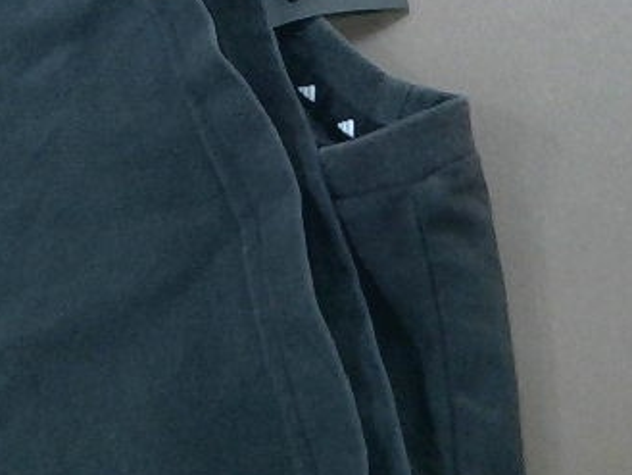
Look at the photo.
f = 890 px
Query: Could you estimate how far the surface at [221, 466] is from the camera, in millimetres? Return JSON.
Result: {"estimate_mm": 230}
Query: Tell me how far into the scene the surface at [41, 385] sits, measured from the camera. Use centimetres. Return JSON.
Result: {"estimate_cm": 25.6}
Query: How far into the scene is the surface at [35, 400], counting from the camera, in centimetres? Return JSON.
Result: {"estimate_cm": 25.5}
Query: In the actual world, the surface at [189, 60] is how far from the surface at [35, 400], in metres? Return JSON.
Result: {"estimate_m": 0.106}
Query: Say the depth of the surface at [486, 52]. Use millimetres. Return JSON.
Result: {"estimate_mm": 242}
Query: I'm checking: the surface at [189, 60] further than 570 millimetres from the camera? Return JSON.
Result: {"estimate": false}
